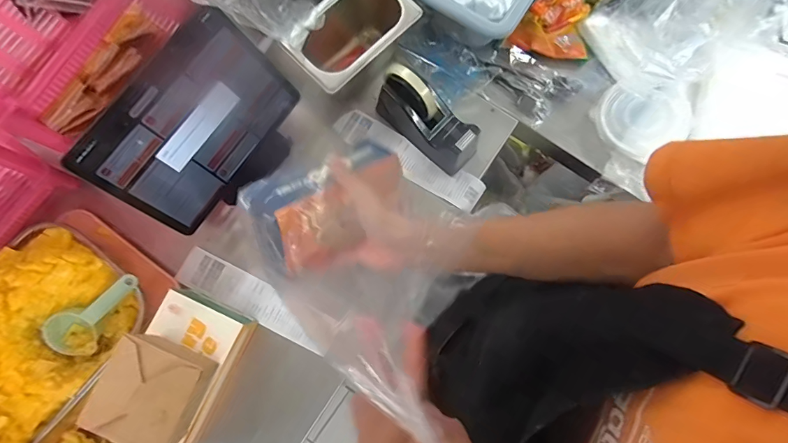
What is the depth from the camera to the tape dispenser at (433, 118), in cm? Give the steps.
Edge pixels: (385, 77), (473, 155)
Actual span parallel to the image plane ≈ 16.6 cm
Span in the image = sqrt((473 - 385)^2 + (155 - 77)^2) = 118 px
Focal length ≈ 400 px
Distance from the camera = focal length * actual span / span in the image = 400 * 16.6 / 118 = 56.3 cm
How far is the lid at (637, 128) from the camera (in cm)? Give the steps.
Edge pixels: (594, 119), (692, 119)
Actual span parallel to the image plane ≈ 14.6 cm
Span in the image = 692 - 594 = 98 px
Distance from the camera = focal length * actual span / span in the image = 400 * 14.6 / 98 = 59.6 cm
